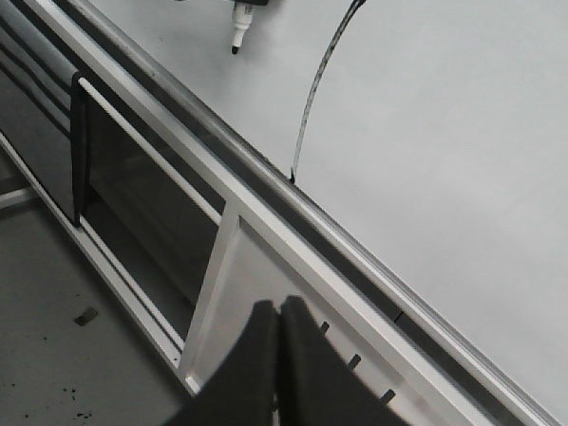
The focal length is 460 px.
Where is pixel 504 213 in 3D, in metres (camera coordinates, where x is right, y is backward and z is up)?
(0.129, -0.273, -0.001)

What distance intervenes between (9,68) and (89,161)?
0.703ft

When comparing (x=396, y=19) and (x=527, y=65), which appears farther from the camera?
(x=396, y=19)

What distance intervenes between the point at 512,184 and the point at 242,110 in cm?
22.6

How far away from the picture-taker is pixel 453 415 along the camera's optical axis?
352 mm

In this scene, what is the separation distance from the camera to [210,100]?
0.43m

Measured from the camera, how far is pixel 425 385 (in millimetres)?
361

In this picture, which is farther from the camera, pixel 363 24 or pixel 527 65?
pixel 363 24

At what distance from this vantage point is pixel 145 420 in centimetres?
102.9

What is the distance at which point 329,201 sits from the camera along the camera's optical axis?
0.37 meters

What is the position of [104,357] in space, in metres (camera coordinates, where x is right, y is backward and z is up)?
(-0.422, -1.109, -0.340)

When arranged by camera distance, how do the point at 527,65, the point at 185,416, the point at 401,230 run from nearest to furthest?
the point at 185,416 < the point at 527,65 < the point at 401,230

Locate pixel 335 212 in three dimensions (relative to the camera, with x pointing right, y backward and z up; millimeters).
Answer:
(41, -366, 1)

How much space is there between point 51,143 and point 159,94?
338 mm

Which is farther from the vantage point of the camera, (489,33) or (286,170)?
(286,170)

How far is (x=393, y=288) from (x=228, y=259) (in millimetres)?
211

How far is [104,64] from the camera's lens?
1.750 ft

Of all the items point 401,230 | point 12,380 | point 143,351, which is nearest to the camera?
point 401,230

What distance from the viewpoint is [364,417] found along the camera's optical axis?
6.7cm

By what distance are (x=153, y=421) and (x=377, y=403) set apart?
1092 millimetres

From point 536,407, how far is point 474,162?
0.17 m

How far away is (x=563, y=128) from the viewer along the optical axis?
237 mm

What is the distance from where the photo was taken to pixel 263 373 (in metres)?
0.08
